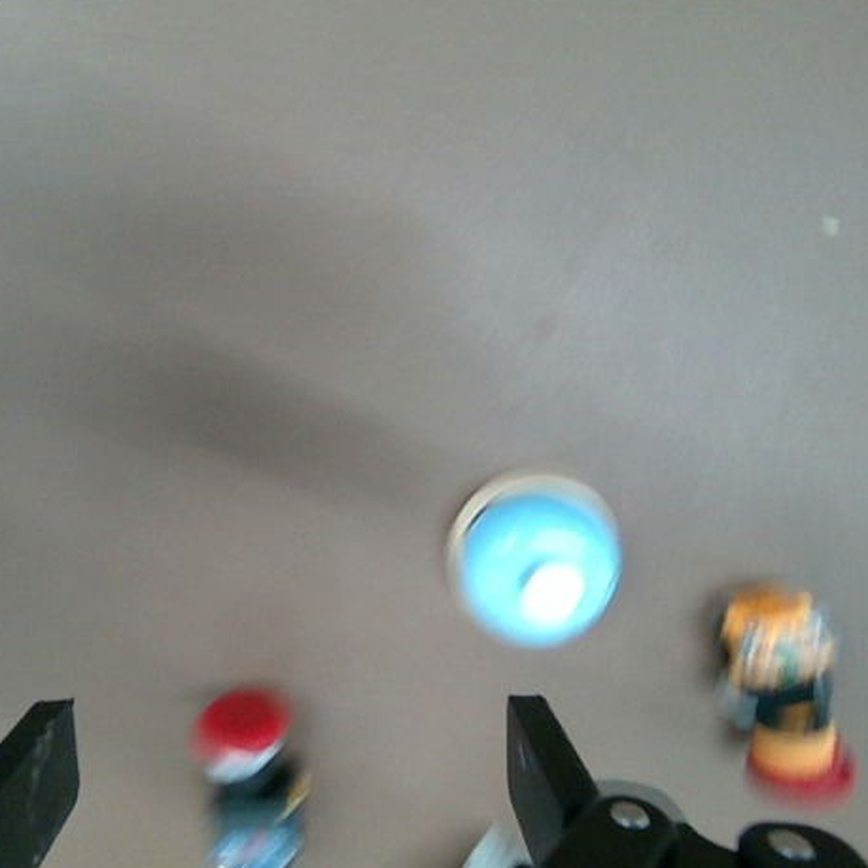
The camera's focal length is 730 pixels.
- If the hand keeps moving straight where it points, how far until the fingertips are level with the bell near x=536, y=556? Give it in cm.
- It's 10.0cm.
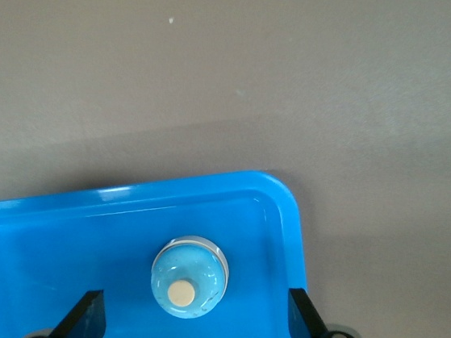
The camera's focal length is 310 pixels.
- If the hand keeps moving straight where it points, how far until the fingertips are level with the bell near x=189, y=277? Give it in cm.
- It's 6.7cm.
